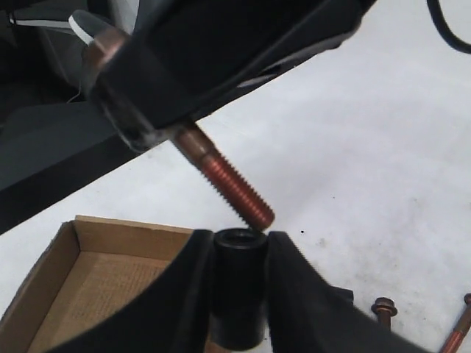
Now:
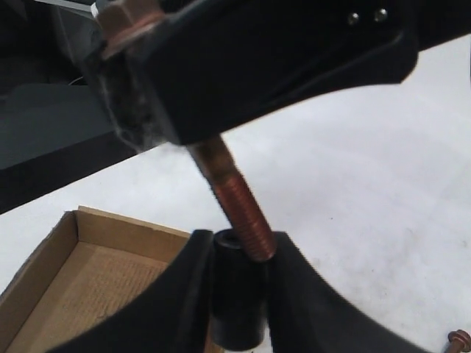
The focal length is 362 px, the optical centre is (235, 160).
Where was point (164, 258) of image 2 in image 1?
[167, 257]
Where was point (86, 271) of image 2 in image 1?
[91, 279]
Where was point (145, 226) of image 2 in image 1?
[143, 227]
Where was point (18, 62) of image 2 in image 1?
[13, 88]
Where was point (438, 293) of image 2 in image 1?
[449, 258]
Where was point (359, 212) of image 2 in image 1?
[361, 188]
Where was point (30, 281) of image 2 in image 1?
[35, 294]
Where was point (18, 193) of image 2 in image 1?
[17, 212]
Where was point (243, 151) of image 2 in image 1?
[238, 143]
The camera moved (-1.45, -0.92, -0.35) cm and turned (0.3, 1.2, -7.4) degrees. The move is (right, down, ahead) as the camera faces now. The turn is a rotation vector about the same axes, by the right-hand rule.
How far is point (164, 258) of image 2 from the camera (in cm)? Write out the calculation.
Match in image 1: (167, 257)
Lens distortion: small
Corrected for the turn = (167, 257) rotated by (-0.3, -1.2, 7.4) degrees = (147, 249)
Shift in x = 147 − 164 = -17 px
Pixels from centre = 147 − 235 = -88 px
Depth = (focal length × move right − pixels from centre × move ahead) ÷ shift = (362 × (-1.45) − (-88) × (-0.35)) ÷ (-17) = (-524.9 − 30.8) ÷ (-17) = -555.7 ÷ (-17) = 32.7 cm
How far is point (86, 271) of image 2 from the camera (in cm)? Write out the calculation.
Match in image 1: (91, 279)
Lens distortion: small
Corrected for the turn = (91, 279) rotated by (-0.3, -1.2, 7.4) degrees = (67, 262)
Shift in x = 67 − 86 = -19 px
Pixels from centre = 67 − 235 = -168 px
Depth = (focal length × move right − pixels from centre × move ahead) ÷ shift = (362 × (-1.45) − (-168) × (-0.35)) ÷ (-19) = (-524.9 − 58.8) ÷ (-19) = -583.7 ÷ (-19) = 30.7 cm
